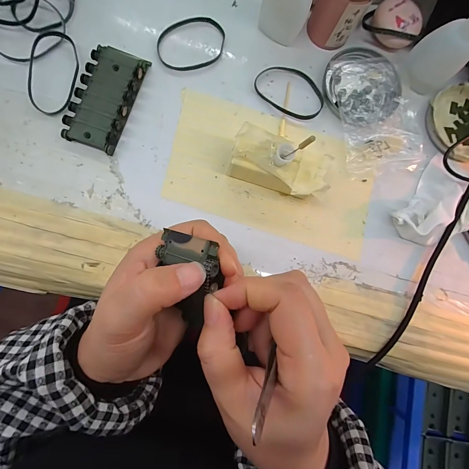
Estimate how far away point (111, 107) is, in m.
0.24
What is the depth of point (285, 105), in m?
0.27
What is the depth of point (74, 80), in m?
0.24
